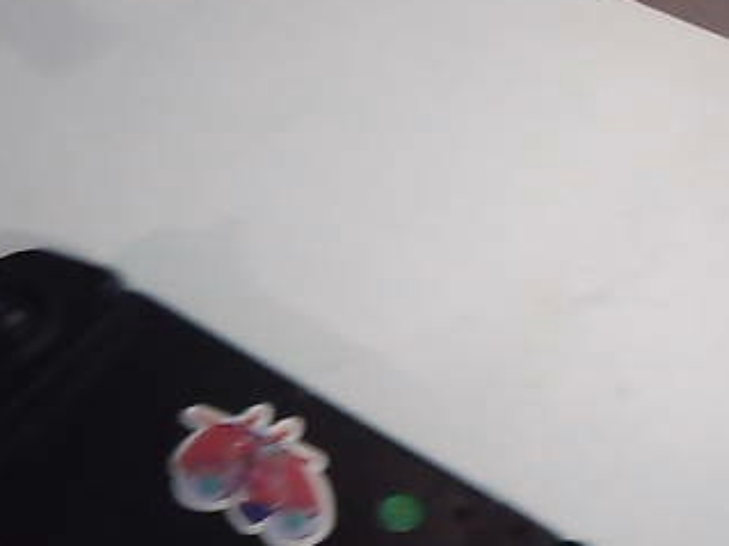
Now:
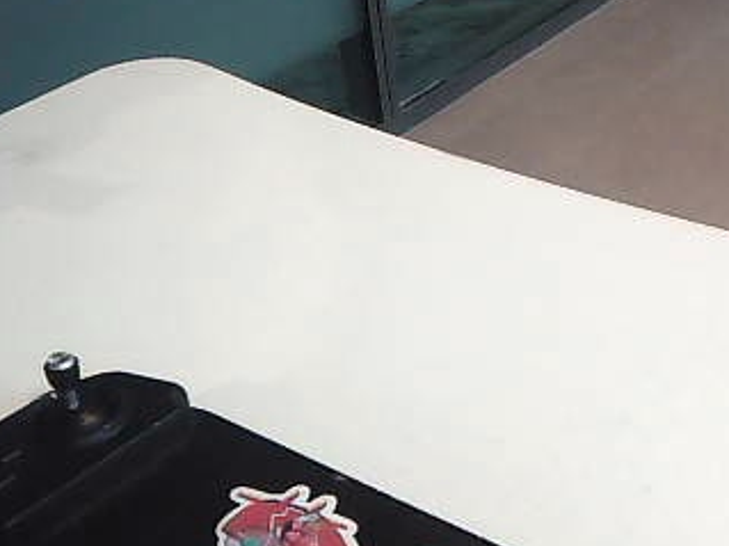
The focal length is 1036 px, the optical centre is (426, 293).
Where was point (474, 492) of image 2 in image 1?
[442, 382]
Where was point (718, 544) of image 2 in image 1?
[693, 453]
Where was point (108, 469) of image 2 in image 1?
[43, 390]
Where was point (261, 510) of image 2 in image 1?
[218, 438]
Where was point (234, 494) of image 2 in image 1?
[185, 416]
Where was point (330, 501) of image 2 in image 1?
[294, 426]
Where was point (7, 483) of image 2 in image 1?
out of view
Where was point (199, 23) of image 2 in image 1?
out of view
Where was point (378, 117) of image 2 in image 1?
out of view
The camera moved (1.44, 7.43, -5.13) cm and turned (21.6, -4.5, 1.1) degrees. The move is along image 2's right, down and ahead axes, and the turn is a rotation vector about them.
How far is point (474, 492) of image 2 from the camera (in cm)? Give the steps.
In image 1: (442, 382)
Lens distortion: small
Corrected for the turn = (442, 382) rotated by (-21.6, 4.5, -1.1) degrees = (537, 810)
Disparity in y = 810 − 492 = 318 px
Pixels from centre = 810 − 293 = 517 px
Depth = (focal length × move down − pixels from centre × move ahead) ÷ disparity = (1036 × 7.43 − 517 × (-5.13)) ÷ 318 = (7697.48 − (-2652.21)) ÷ 318 = 10349.69 ÷ 318 = 32.5 cm
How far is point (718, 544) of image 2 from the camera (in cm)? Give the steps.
In image 1: (693, 453)
Lens distortion: small
Corrected for the turn = (693, 453) rotated by (-21.6, 4.5, -1.1) degrees = (837, 904)
Disparity in y = 904 − 544 = 360 px
Pixels from centre = 904 − 293 = 611 px
Depth = (focal length × move down − pixels from centre × move ahead) ÷ disparity = (1036 × 7.43 − 611 × (-5.13)) ÷ 360 = (7697.48 − (-3134.43)) ÷ 360 = 10831.91 ÷ 360 = 30.1 cm
